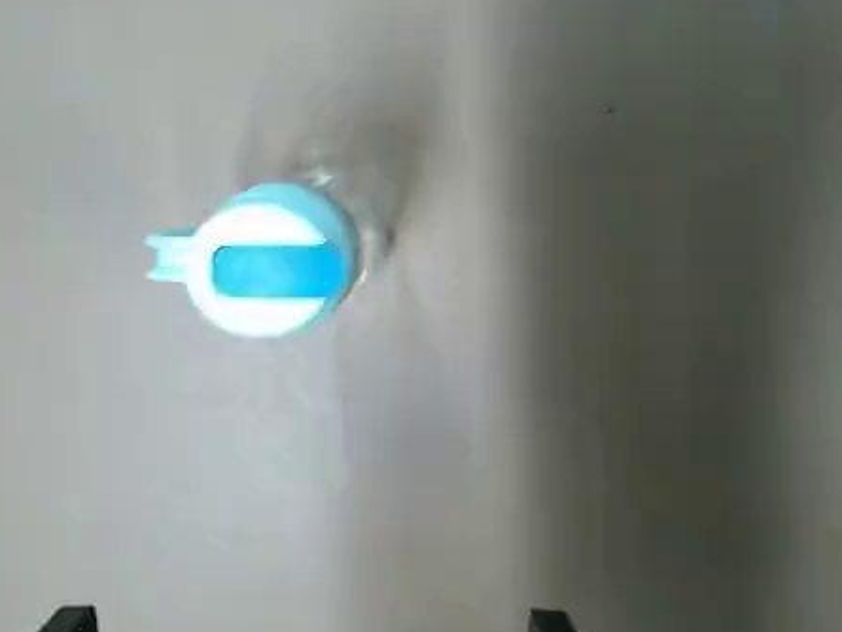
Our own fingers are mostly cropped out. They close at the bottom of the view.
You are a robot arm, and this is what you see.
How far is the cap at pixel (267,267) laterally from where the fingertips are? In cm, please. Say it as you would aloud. three centimetres to the left
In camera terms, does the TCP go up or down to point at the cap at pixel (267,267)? up
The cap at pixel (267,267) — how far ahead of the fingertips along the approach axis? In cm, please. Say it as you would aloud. fifteen centimetres
